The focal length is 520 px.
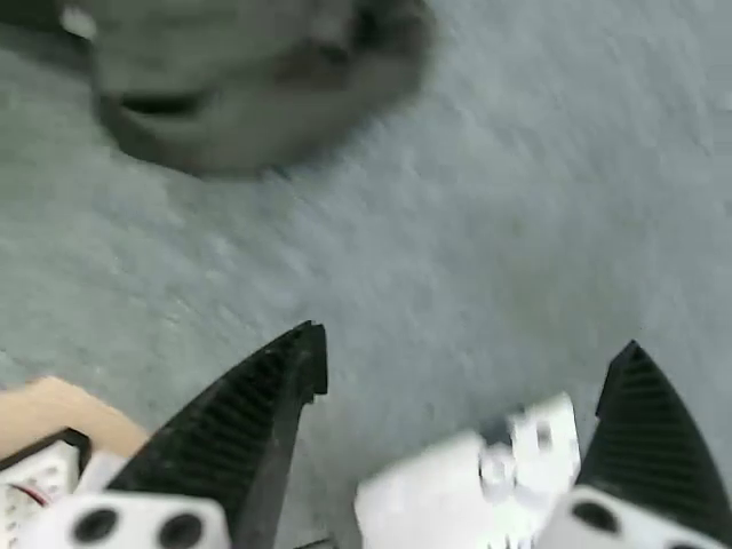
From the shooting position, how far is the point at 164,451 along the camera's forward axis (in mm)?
88

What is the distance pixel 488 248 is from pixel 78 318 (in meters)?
0.219

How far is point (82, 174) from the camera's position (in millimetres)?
251

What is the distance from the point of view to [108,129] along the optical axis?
0.820 feet

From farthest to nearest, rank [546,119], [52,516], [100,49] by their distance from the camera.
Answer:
[546,119] > [100,49] > [52,516]

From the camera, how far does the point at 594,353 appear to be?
0.318m

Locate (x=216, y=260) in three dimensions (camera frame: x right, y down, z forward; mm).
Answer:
(-74, -4, 268)

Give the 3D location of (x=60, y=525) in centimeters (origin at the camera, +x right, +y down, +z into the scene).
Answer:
(-4.1, 3.5, 7.1)

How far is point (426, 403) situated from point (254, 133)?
0.178 meters

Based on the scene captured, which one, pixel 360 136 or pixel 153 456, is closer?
pixel 153 456

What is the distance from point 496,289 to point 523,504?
0.419 feet

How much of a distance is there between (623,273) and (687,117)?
0.097 metres

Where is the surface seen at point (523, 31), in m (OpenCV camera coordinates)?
(0.087, -0.126, 0.277)

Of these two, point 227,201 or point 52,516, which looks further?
point 227,201

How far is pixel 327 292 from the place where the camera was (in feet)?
0.922

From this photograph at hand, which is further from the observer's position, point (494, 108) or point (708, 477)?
point (494, 108)

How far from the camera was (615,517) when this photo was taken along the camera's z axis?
0.236 feet

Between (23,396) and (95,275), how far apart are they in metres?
0.073

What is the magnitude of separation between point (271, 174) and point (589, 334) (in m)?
0.210

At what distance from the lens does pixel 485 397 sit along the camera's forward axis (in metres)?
0.310

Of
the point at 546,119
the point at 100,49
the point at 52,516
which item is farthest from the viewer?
the point at 546,119

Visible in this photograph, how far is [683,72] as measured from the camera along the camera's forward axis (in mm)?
296

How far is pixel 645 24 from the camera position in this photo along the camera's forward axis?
0.287 meters
